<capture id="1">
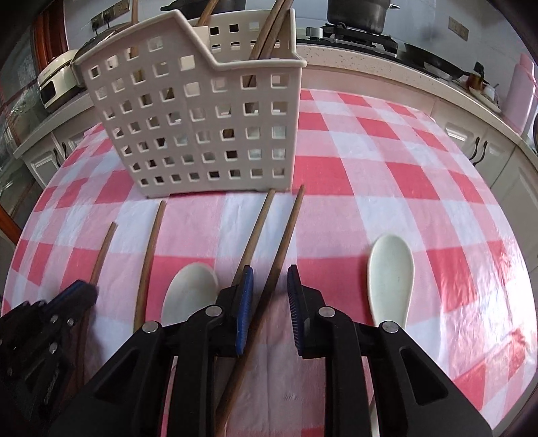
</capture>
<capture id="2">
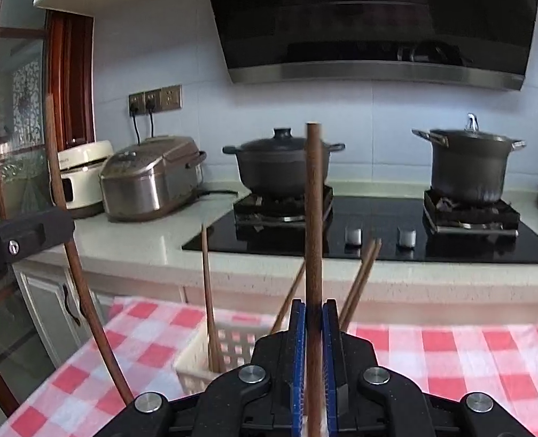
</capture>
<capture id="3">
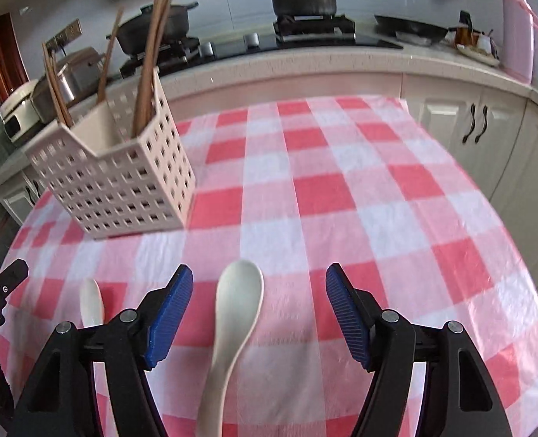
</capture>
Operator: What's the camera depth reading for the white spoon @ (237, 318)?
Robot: 0.162 m
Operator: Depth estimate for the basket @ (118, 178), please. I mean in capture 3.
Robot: 0.179 m
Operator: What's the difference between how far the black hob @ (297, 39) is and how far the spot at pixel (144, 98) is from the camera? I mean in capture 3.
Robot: 0.321 m
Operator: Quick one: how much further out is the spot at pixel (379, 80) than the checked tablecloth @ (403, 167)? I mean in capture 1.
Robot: 0.113 m
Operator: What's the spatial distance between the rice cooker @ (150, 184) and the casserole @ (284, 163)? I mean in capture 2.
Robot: 0.392 m
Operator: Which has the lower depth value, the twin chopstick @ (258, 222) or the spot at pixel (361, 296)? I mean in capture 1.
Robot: the spot at pixel (361, 296)
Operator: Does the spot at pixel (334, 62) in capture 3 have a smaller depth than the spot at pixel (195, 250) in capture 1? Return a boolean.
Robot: false
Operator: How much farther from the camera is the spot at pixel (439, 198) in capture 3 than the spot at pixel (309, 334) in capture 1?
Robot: 0.143 m
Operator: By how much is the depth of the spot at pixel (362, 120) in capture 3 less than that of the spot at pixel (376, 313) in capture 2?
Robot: 0.184 m
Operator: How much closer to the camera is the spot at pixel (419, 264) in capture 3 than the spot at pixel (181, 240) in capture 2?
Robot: 0.572 m
